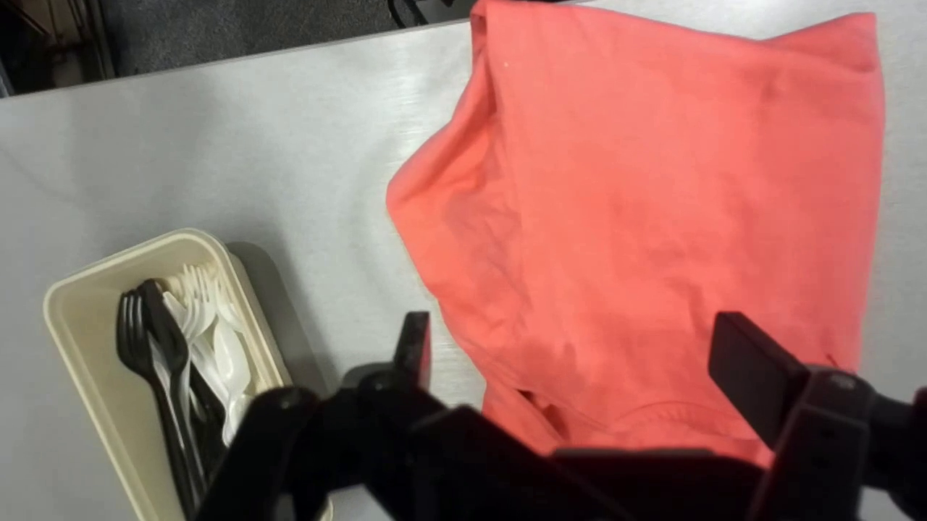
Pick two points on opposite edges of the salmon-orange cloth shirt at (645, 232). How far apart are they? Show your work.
Actual span ≈ 25.7 cm
Endpoints: (394, 224), (874, 241)
Span in the image = √((874 − 394)² + (241 − 224)²) = 480 px
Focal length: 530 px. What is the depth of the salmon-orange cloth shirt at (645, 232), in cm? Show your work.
Distance = focal length × actual span ÷ span in the image = 530 × 25.7 ÷ 480 = 28.4 cm
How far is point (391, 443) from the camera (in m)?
0.104
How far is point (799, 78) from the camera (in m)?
0.248
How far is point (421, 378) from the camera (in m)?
0.127
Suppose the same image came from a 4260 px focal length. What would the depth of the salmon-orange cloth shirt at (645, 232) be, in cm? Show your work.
Distance = focal length × actual span ÷ span in the image = 4260 × 25.7 ÷ 480 = 228.1 cm
